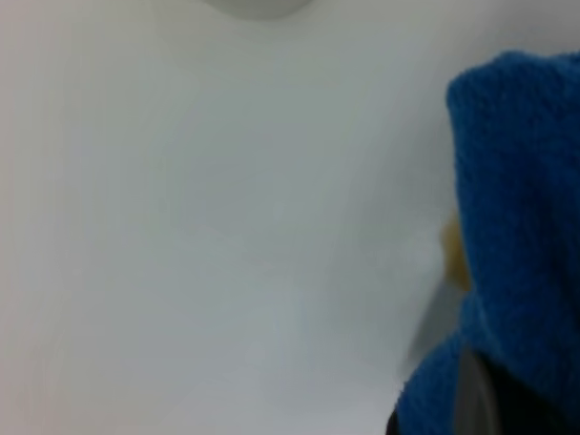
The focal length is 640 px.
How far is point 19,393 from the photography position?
0.239 m

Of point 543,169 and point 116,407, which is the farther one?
point 116,407

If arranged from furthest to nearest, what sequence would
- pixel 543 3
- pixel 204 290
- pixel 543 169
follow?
pixel 204 290
pixel 543 3
pixel 543 169

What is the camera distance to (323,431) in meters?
0.212

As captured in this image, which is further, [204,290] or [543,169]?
[204,290]

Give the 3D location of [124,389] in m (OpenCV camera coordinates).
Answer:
(-0.059, 0.062, 0.229)

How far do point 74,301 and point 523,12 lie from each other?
179 mm

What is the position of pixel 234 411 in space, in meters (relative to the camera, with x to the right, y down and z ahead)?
(-0.019, 0.066, 0.219)

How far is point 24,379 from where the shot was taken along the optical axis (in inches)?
9.37

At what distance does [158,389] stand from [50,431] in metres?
0.047

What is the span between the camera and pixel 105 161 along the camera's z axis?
0.749 feet

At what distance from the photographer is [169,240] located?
22.4cm

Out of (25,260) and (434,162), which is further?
(25,260)

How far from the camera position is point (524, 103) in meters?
0.119

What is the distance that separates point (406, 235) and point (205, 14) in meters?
0.101

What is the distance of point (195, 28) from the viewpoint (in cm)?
21.9

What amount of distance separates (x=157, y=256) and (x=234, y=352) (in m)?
0.043

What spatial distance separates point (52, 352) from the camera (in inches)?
9.27

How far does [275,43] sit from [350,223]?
0.065 meters

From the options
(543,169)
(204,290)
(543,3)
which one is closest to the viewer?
(543,169)

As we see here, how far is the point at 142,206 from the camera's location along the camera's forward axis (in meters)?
0.226

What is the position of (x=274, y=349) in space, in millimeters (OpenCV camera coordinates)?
(-5, 44, 215)
